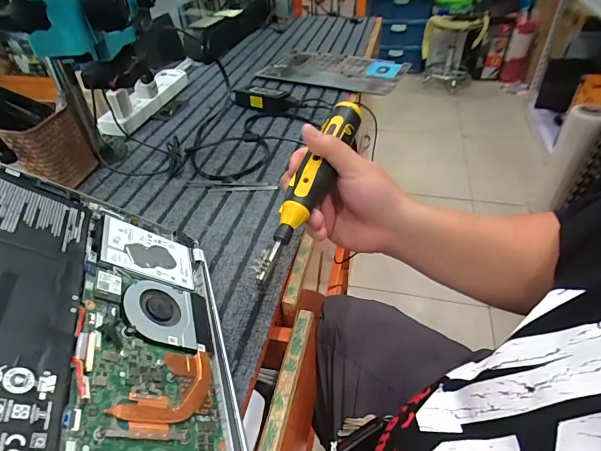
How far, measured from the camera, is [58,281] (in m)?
0.293

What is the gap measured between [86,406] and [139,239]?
188 millimetres

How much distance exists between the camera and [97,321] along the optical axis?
0.295 meters

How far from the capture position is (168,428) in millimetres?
270

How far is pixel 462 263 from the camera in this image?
37.0 cm

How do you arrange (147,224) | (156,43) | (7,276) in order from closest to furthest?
1. (7,276)
2. (147,224)
3. (156,43)

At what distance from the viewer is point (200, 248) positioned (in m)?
0.461

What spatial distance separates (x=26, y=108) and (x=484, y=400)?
634mm

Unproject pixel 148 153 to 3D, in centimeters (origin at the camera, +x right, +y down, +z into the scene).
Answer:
(-25.5, -12.0, 63.1)

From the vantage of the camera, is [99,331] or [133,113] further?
[133,113]

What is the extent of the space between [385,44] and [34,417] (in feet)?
7.962

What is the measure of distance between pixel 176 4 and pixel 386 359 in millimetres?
905

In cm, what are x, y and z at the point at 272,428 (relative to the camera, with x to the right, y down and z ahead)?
(-2.4, 17.0, 31.5)

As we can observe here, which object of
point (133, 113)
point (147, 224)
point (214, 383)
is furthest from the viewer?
point (133, 113)

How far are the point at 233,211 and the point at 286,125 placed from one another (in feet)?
0.841

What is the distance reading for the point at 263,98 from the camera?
28.12 inches

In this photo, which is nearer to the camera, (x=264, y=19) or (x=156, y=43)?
(x=156, y=43)

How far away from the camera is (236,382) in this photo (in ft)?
1.124

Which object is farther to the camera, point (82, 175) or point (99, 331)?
point (82, 175)

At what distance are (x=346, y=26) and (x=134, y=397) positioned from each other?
5.029ft

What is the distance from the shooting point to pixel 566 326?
274 millimetres

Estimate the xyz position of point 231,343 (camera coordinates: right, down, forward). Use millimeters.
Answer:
(-69, 117, 372)

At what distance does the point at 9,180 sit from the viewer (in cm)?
34.1
